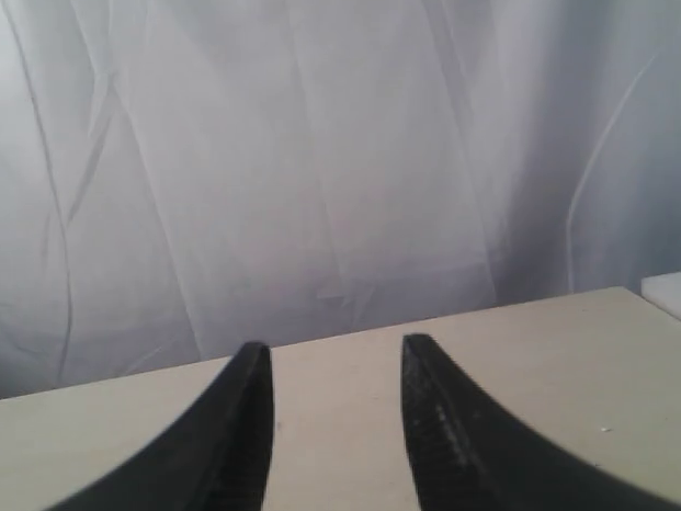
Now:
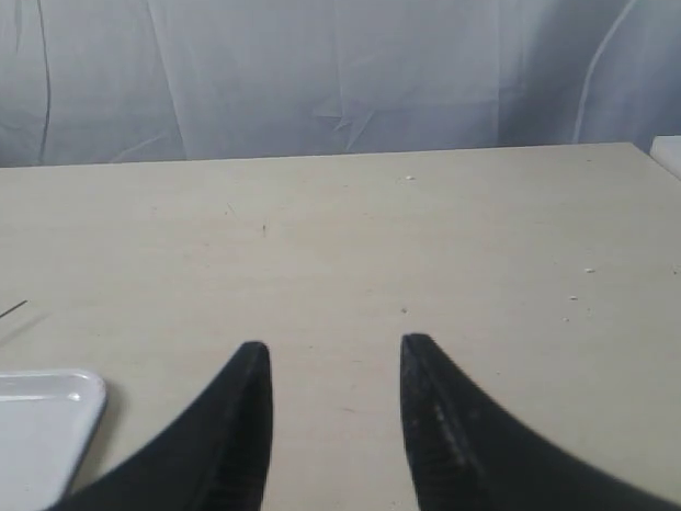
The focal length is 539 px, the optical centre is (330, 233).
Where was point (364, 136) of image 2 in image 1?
[369, 311]
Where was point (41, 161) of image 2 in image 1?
[59, 382]
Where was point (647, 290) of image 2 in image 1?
[672, 442]
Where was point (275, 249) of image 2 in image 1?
[295, 447]
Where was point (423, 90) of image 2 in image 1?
[416, 262]
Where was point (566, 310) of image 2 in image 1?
hidden
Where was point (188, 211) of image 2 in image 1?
hidden
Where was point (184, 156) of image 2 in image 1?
[199, 354]
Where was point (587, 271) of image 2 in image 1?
[608, 430]
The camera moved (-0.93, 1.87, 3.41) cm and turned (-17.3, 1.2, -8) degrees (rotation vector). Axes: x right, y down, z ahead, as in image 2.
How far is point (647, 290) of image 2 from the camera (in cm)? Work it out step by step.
Match in image 1: (672, 442)
Lens distortion: small
Corrected for the turn = (672, 442) rotated by (17.3, -1.2, 8) degrees = (613, 309)
Shift in x = 613 - 647 = -34 px
Pixels from centre = 613 - 330 = 283 px
Depth = (focal length * move right - pixels from centre * move ahead) / shift = (539 * (-0.93) - 283 * 3.41) / (-34) = (-501.27 - 965.03) / (-34) = -1466.3 / (-34) = 43.1 cm
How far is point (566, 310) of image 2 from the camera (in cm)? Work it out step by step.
Match in image 1: hidden, so can't triangulate
Depth by eye ≈ 40.9 cm
